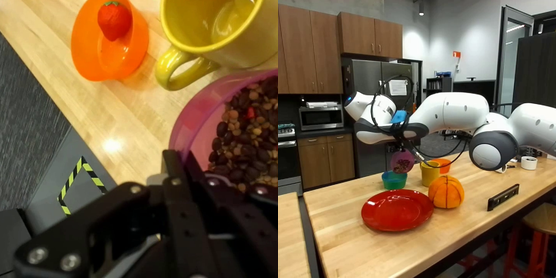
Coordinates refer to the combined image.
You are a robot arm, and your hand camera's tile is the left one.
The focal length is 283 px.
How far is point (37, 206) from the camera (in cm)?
245.3
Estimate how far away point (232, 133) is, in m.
0.192
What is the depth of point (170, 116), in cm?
36.1
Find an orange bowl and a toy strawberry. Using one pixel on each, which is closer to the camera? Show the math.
Orange bowl: at (97, 50), depth: about 43.5 cm
Toy strawberry: at (114, 21), depth: about 37.2 cm
Comparison: 37.2 < 43.5
Closer to the camera: toy strawberry
